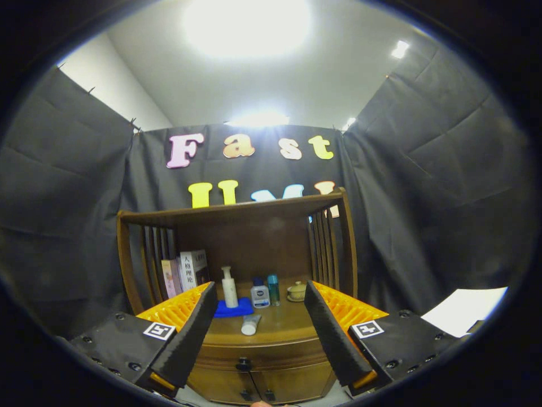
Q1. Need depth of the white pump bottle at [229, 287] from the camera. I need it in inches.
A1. ~21.7 in

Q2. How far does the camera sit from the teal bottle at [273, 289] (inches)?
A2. ~22.3 in

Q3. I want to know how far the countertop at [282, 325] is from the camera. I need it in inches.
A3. ~16.2 in

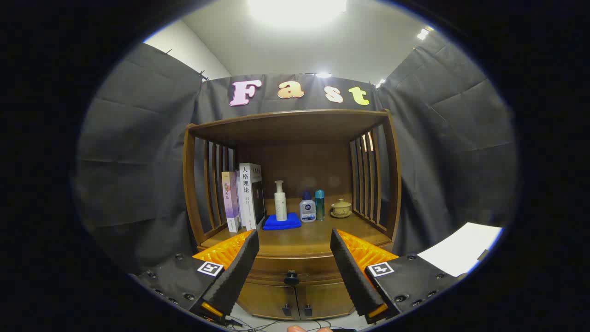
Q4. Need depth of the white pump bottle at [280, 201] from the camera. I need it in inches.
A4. ~22.0 in

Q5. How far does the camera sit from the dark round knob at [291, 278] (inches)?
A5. ~11.4 in

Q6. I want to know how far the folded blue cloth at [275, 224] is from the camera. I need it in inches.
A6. ~19.6 in

